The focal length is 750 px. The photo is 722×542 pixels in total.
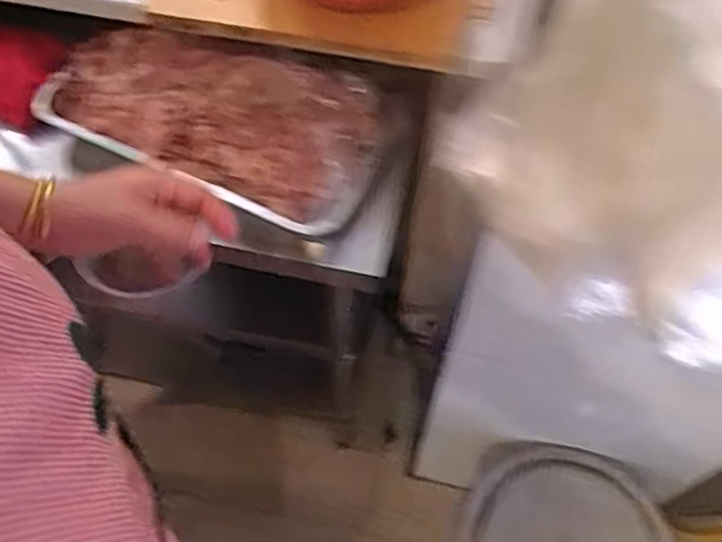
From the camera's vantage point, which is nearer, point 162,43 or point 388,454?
point 162,43

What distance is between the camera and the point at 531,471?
110.6cm

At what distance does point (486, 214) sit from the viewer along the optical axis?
602 mm

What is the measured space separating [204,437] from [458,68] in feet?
3.095

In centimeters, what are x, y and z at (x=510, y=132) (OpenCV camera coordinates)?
(11.1, -10.3, 55.8)

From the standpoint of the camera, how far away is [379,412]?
4.784 feet

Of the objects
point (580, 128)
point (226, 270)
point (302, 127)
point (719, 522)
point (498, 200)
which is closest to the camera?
point (580, 128)

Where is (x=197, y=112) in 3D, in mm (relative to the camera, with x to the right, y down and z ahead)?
(-169, -164, 776)

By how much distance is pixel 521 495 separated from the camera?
1098mm

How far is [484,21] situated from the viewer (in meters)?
0.765

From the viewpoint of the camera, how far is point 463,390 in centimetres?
105.1

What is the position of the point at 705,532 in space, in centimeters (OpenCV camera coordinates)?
(64.4, 48.9, 140.6)

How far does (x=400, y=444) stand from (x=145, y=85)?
89.6 centimetres

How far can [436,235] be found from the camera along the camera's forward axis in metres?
1.060

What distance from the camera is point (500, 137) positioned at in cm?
56.6

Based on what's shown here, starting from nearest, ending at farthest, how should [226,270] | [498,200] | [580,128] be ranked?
[580,128] < [498,200] < [226,270]

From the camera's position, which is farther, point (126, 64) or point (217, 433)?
point (217, 433)

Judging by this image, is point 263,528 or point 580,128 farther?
point 263,528

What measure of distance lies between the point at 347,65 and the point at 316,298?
340 millimetres

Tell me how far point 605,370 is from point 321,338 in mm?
373

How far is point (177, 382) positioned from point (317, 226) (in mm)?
742

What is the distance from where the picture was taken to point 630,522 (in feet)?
3.505

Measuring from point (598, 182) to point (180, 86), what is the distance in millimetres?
455
